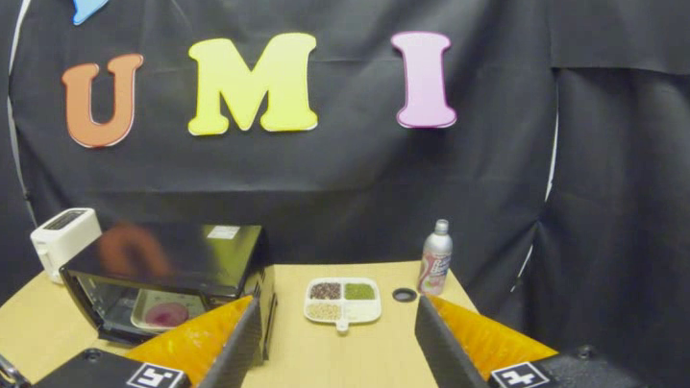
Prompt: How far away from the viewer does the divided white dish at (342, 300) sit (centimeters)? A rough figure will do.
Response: 61 centimeters

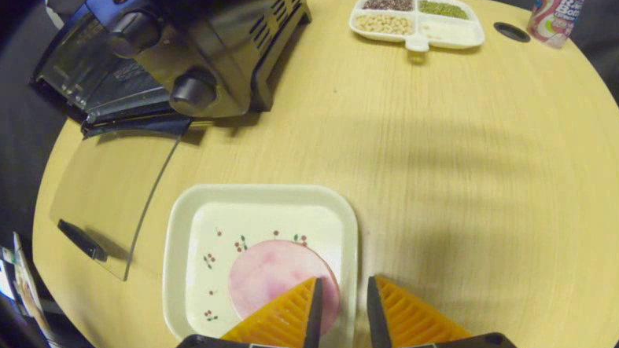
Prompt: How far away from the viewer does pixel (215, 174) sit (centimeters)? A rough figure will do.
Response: 22 centimeters

